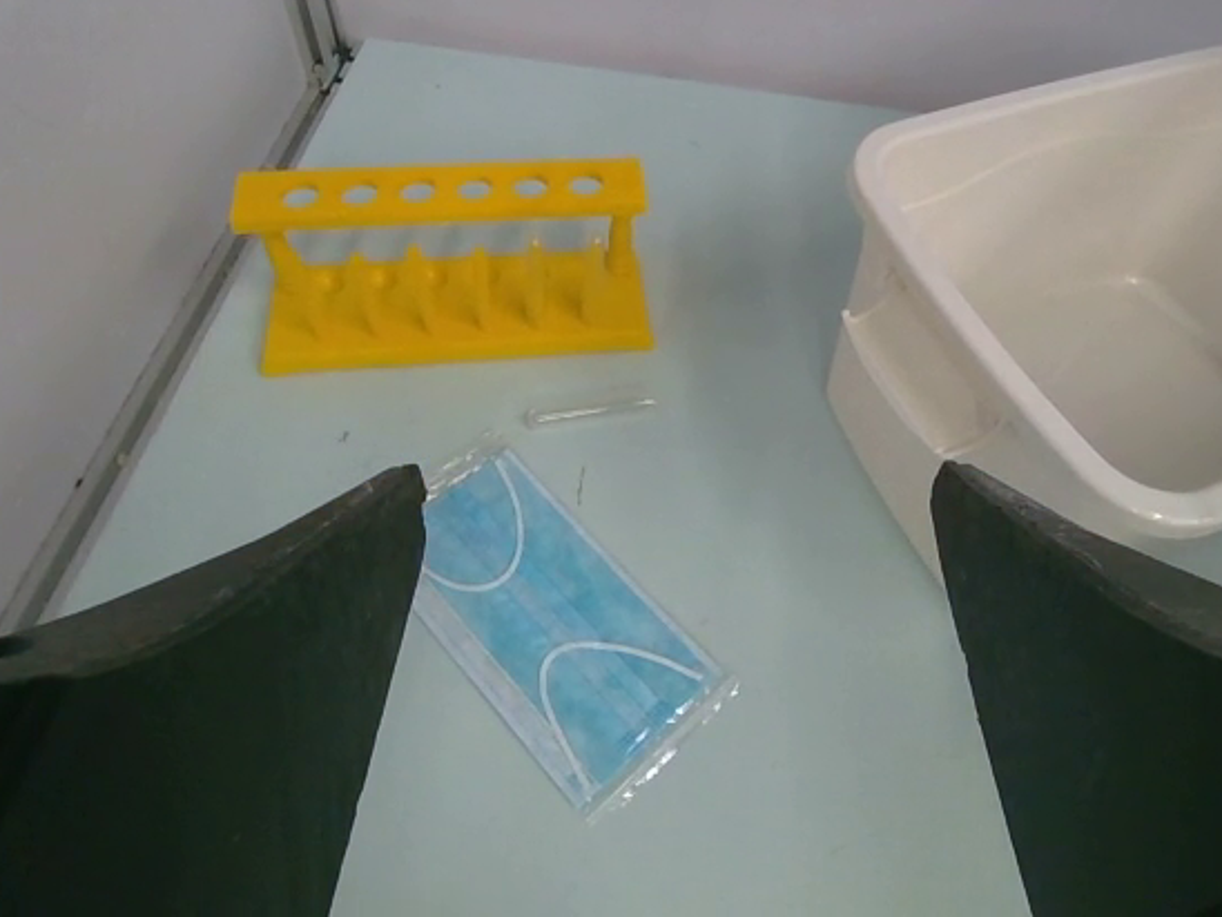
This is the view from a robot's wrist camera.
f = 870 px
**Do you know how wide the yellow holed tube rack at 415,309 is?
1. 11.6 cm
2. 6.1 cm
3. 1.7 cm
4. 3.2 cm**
1. 11.6 cm

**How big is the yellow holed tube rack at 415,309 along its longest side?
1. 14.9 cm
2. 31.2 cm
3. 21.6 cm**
3. 21.6 cm

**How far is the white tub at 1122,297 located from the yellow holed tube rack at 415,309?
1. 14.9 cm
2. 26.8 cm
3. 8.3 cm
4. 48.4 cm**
4. 48.4 cm

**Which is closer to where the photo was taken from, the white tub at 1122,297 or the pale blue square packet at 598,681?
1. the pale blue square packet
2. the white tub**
1. the pale blue square packet

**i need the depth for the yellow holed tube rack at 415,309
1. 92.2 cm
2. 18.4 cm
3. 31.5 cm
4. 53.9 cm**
4. 53.9 cm

